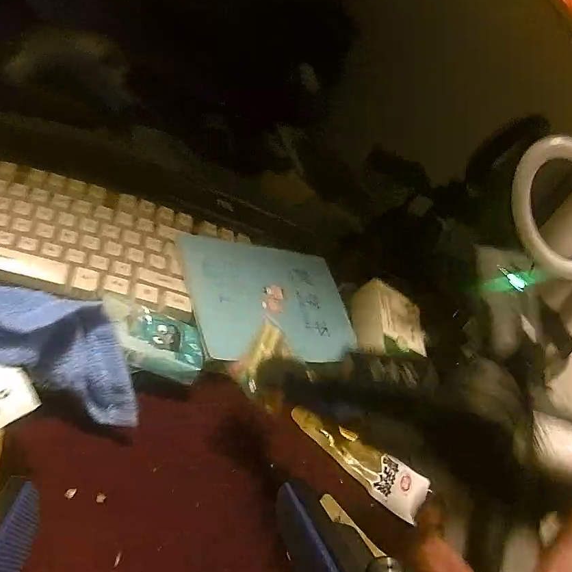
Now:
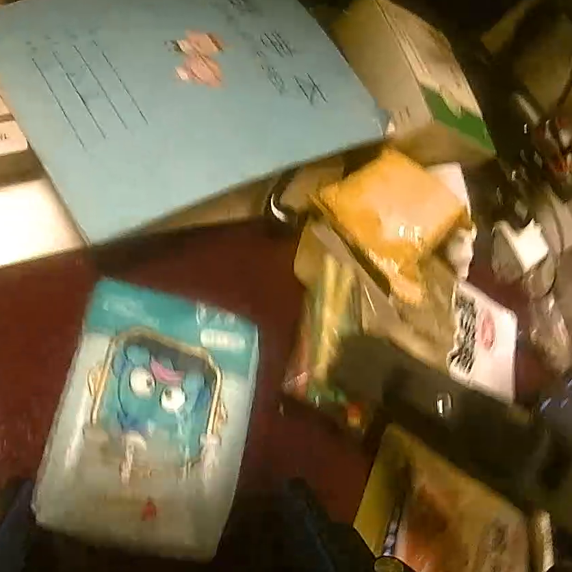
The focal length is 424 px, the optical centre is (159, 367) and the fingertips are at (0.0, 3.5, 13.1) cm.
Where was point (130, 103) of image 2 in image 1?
[239, 310]
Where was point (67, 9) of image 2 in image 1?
[221, 250]
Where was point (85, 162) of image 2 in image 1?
[217, 329]
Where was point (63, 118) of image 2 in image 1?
[210, 303]
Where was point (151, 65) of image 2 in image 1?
[252, 293]
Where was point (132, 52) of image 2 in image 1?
[245, 283]
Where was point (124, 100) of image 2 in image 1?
[237, 307]
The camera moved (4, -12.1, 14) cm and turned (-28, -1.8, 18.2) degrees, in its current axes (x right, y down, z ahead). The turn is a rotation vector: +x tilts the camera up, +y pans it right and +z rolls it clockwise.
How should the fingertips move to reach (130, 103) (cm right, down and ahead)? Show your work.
Same point in image 1: (239, 310)
Lens distortion: too large to triangulate
Estimated depth ~ 12.4 cm
Right of the camera ~ -1.0 cm
Down from the camera ~ -9.0 cm
From the fingertips = (right, down, depth) - fingertips = (-1.0, -9.0, 12.4) - (0.0, 3.5, 13.1) = (-1.0, -12.5, -0.7) cm
Would closing now pinch that exact spot? no
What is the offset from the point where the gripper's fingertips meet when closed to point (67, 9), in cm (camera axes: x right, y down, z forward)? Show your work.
Same point in image 1: (221, 250)
Lens distortion: too large to triangulate
Estimated depth ~ 11.7 cm
Right of the camera ~ -3.5 cm
Down from the camera ~ -13.8 cm
From the fingertips = (right, down, depth) - fingertips = (-3.5, -13.8, 11.7) - (0.0, 3.5, 13.1) = (-3.5, -17.3, -1.4) cm
Would closing now pinch that exact spot? no
